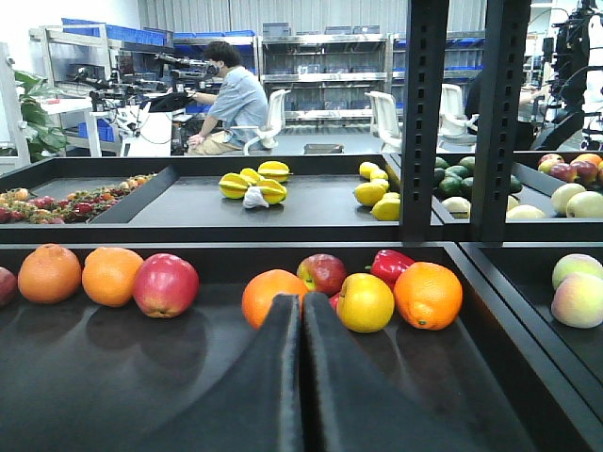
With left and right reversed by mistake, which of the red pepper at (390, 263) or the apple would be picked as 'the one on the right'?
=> the apple
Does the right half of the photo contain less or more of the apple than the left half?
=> less
